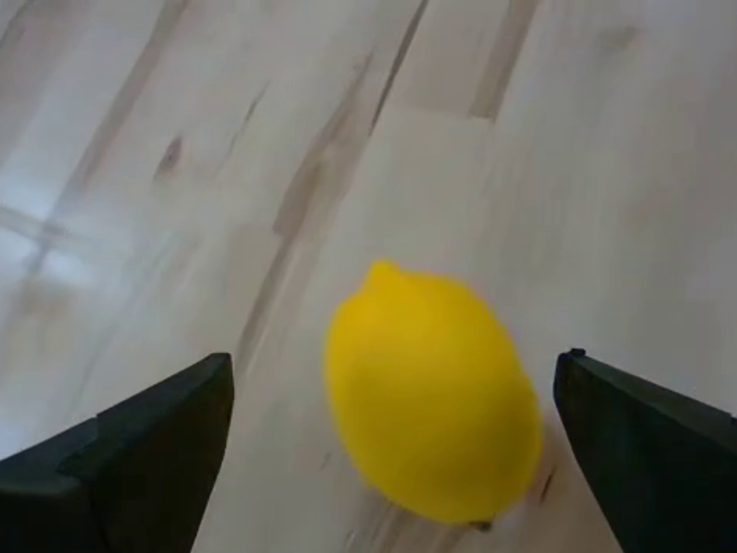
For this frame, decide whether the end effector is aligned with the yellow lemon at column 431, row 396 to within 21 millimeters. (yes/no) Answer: yes
